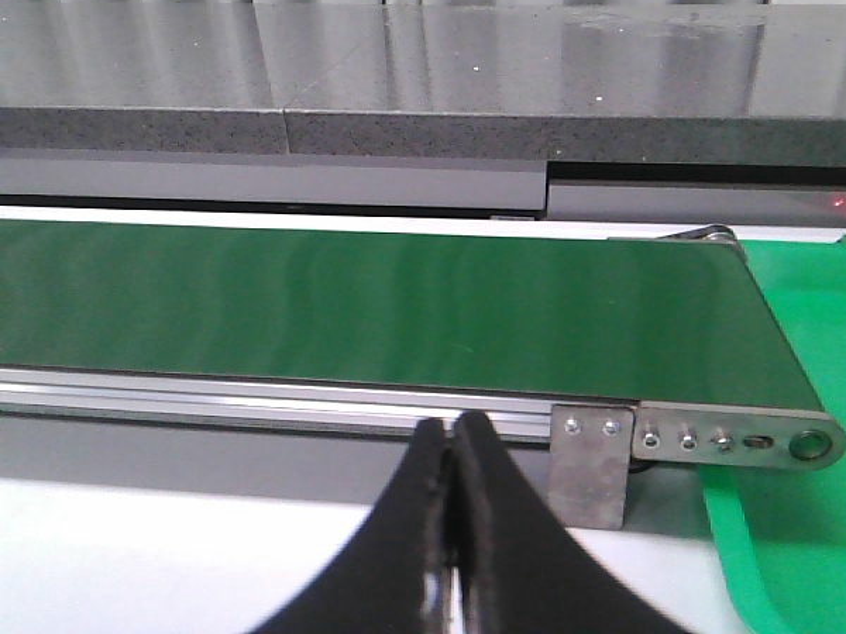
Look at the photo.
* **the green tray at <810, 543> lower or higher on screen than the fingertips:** Lower
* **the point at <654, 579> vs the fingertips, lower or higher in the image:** Lower
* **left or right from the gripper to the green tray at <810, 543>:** Right
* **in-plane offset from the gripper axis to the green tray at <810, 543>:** 15.4 cm right; 14.4 cm down
